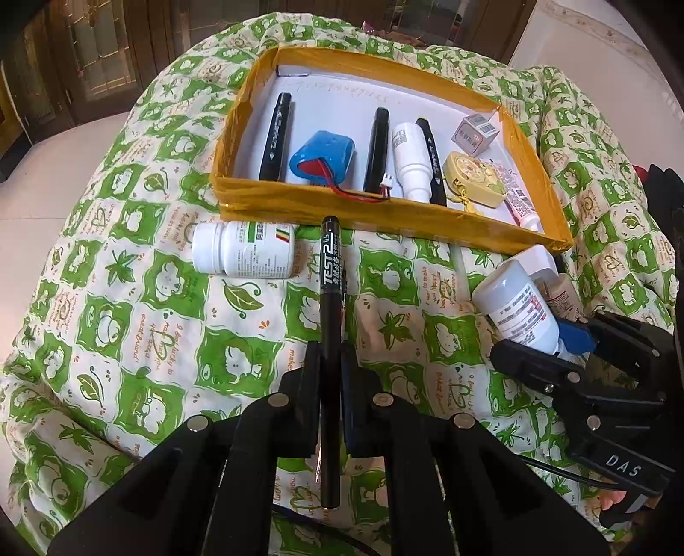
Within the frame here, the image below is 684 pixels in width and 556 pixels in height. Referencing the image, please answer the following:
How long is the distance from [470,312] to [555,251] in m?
0.123

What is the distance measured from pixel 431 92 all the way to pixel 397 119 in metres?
0.096

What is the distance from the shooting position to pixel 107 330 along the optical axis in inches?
4.68

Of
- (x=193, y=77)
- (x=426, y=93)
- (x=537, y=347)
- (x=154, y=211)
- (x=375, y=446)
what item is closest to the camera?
(x=375, y=446)

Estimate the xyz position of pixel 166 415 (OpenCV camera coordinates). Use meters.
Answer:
(-0.088, 0.073, 0.109)

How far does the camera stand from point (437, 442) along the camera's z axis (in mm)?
62

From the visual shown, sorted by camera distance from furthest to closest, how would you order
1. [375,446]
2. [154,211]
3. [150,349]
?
[154,211], [150,349], [375,446]

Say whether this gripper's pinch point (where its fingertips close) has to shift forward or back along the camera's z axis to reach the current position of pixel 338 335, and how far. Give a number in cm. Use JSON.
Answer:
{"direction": "back", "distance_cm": 1.9}

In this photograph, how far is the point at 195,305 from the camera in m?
0.140

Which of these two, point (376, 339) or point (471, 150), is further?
point (471, 150)

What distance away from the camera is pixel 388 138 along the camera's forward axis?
219 millimetres

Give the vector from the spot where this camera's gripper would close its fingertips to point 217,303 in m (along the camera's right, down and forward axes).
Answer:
(-0.064, -0.022, 0.012)

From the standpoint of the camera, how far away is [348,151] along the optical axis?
171 millimetres

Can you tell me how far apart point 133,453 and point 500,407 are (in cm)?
22.8

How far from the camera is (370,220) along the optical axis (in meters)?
0.165

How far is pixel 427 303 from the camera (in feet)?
0.560

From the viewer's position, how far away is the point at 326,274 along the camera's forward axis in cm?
12.2

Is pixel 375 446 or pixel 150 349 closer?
pixel 375 446

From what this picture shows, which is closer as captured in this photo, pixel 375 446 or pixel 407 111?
pixel 375 446

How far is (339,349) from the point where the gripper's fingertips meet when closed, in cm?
2.3

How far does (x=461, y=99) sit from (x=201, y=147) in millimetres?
323

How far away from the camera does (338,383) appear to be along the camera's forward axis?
10.2cm

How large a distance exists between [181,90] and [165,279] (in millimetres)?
240

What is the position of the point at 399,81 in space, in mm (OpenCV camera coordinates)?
(88, -248, 250)

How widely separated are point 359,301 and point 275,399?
94 mm

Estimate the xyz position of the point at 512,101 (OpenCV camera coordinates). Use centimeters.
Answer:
(27.6, -27.1, 25.4)

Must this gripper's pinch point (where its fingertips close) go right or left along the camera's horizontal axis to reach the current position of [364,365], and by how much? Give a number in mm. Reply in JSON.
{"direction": "right", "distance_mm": 21}
